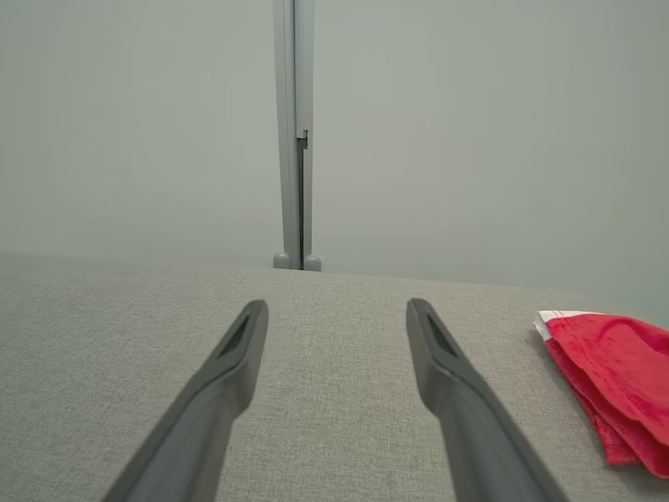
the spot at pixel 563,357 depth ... 11 inches
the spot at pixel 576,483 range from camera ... 8 inches
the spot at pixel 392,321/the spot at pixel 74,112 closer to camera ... the spot at pixel 392,321
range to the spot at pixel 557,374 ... 11 inches
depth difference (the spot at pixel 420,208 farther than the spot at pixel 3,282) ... 13 inches
